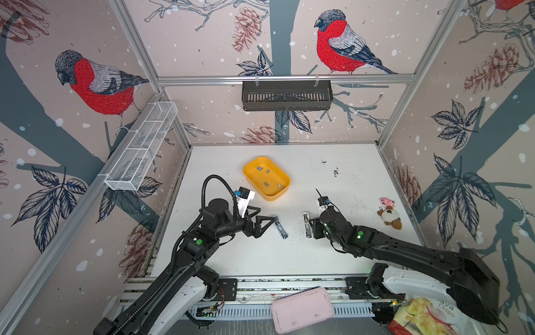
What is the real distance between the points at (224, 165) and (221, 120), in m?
0.26
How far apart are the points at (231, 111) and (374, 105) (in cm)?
76.9
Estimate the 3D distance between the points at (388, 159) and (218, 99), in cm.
102.8
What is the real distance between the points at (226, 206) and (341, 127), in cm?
88.7
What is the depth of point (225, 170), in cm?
112.5
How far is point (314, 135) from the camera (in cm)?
122.8
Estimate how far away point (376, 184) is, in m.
1.03
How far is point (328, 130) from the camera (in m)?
1.22
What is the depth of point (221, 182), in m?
0.63
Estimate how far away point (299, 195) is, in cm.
99.9
